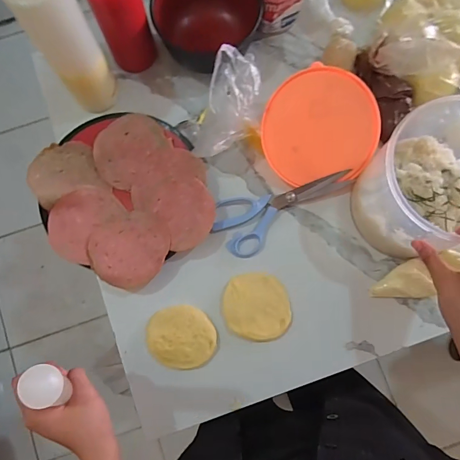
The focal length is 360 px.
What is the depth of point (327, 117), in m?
0.465
